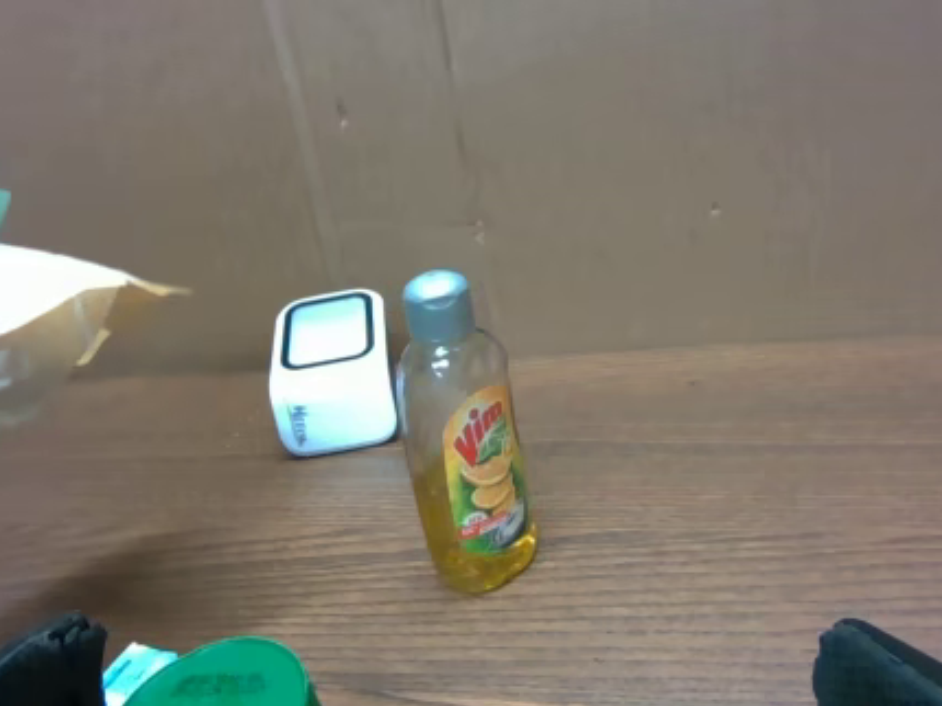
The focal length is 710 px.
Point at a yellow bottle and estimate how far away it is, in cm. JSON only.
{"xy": [452, 373], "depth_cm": 33.0}
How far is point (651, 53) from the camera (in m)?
0.512
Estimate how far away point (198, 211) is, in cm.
66.0
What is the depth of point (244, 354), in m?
0.720
